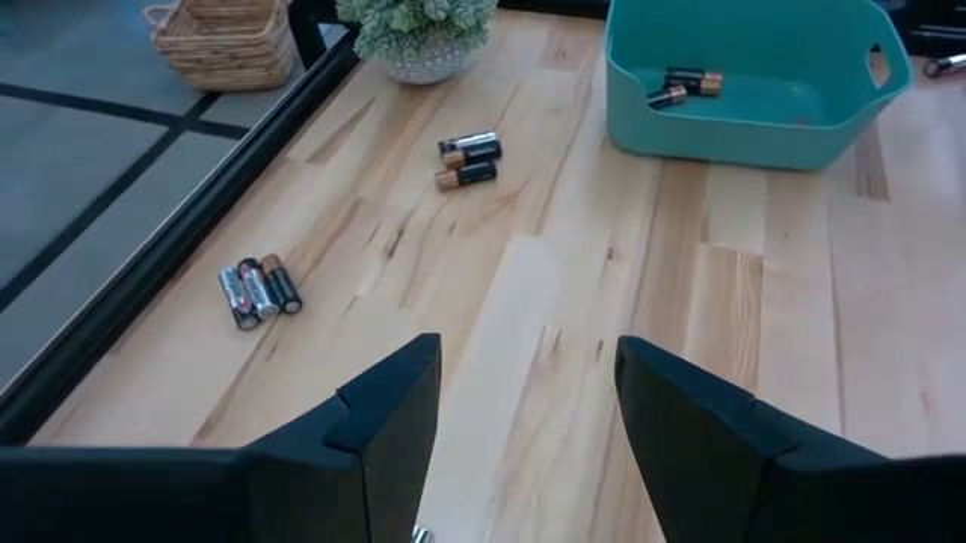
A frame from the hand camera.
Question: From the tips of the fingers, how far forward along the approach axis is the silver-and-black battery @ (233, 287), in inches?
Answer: 8.4 in.

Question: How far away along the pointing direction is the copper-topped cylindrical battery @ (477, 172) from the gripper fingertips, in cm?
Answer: 29.9 cm.

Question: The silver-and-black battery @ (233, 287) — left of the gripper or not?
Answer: Yes.

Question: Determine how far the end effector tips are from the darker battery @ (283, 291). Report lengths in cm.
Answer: 26.5 cm.

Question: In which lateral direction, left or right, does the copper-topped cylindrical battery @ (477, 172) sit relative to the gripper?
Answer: Left.

